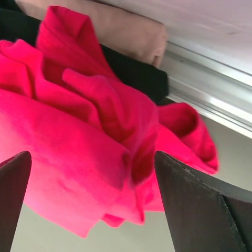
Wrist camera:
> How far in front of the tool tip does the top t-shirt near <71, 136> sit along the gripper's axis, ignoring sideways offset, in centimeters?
roughly 0.9 centimeters
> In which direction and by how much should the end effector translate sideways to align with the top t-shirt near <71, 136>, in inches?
0.6 inches to the left
